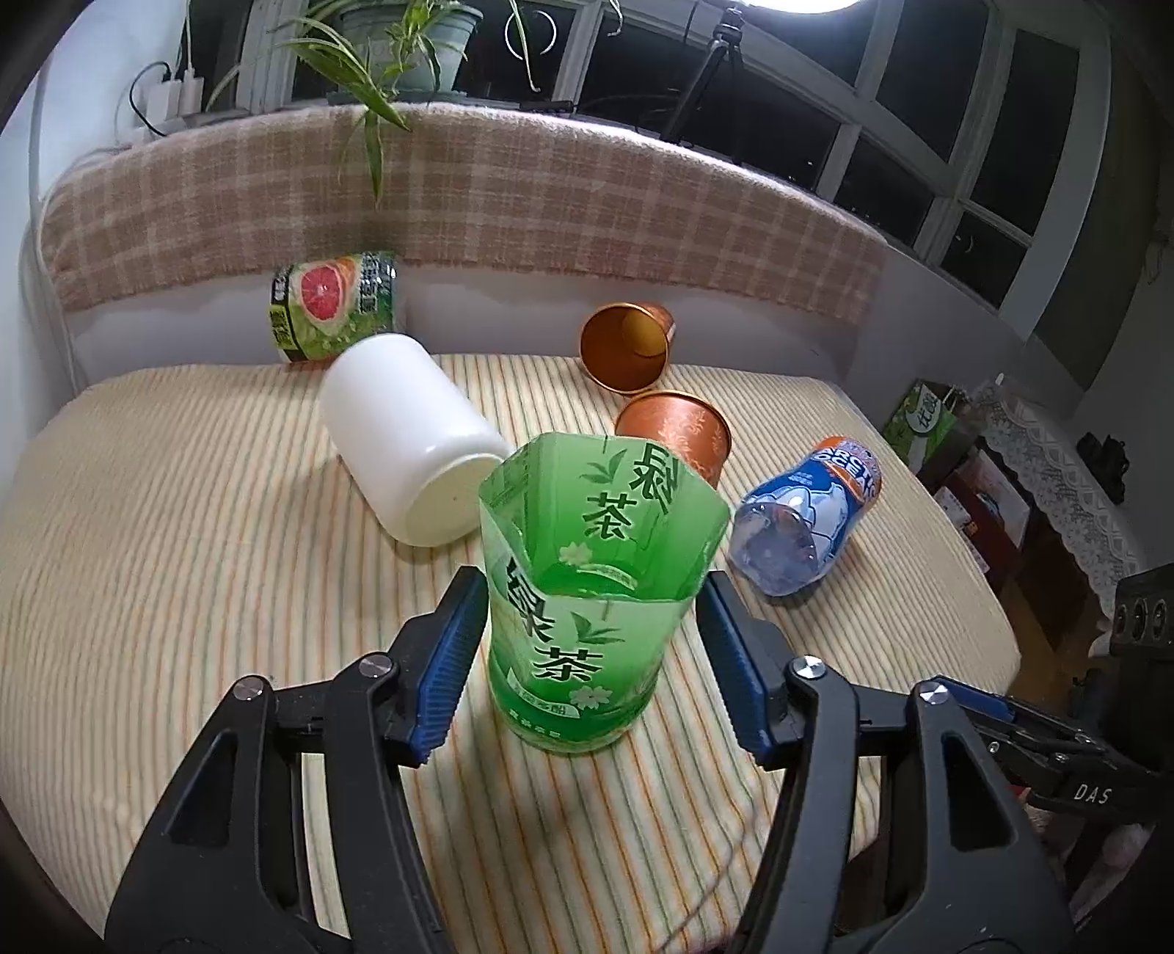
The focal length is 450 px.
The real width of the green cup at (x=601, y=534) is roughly 0.050 meters.
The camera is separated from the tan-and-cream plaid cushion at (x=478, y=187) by 0.291 meters.
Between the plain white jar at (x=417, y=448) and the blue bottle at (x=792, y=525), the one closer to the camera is the plain white jar.
